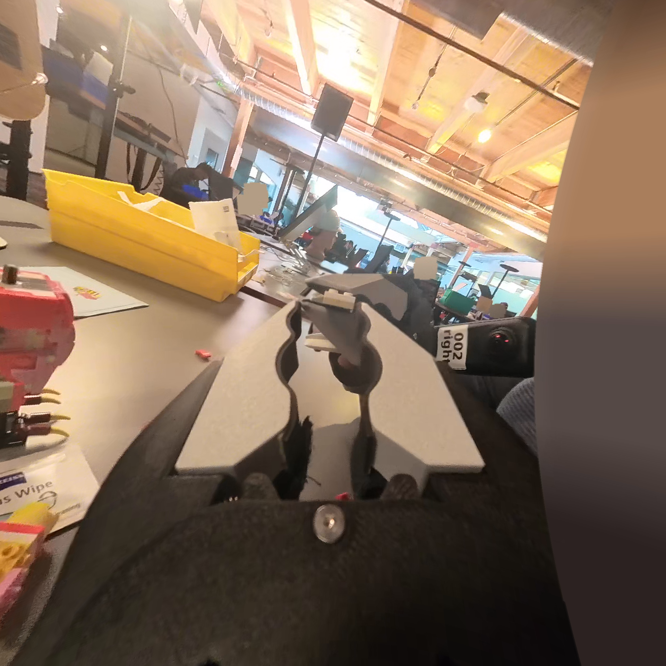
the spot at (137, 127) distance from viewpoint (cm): 202
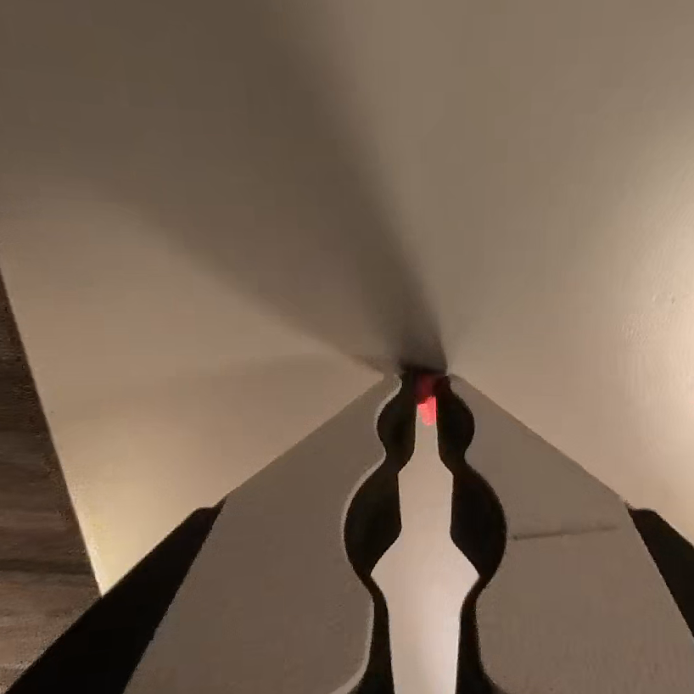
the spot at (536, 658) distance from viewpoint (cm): 7
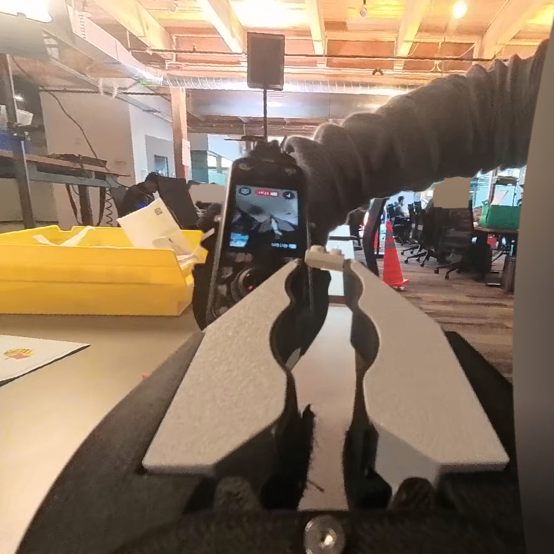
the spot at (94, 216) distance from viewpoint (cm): 403
